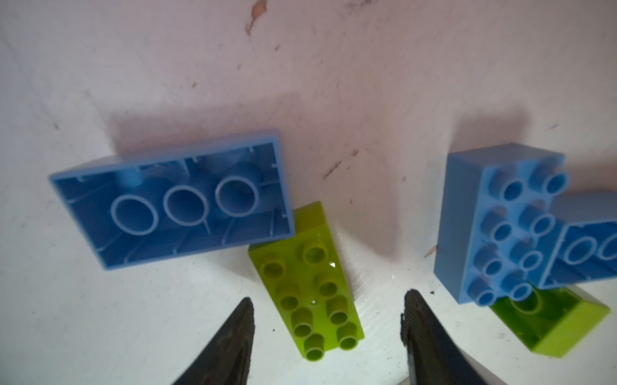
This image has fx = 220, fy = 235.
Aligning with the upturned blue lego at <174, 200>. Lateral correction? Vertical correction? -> 4.1 cm left, 5.5 cm up
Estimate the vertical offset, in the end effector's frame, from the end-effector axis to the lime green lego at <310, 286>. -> 1.6 cm up
